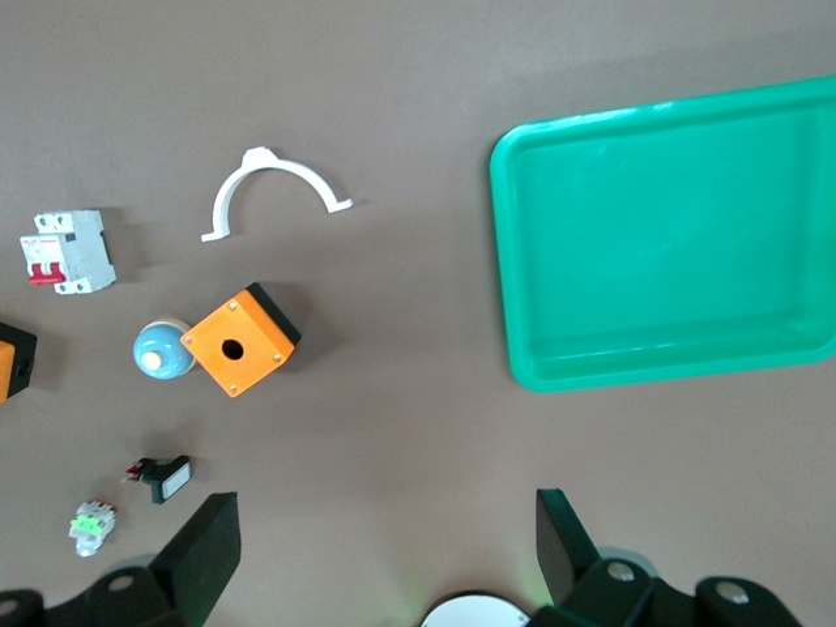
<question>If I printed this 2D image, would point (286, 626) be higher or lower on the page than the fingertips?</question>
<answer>Lower.</answer>
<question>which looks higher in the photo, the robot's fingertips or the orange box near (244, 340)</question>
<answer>The orange box near (244, 340).</answer>
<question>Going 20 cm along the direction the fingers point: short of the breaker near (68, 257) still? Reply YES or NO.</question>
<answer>YES.</answer>
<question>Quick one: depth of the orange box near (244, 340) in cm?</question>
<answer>47.5 cm.</answer>
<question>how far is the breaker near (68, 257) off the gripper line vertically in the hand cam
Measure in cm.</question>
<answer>Up: 7.8 cm.</answer>
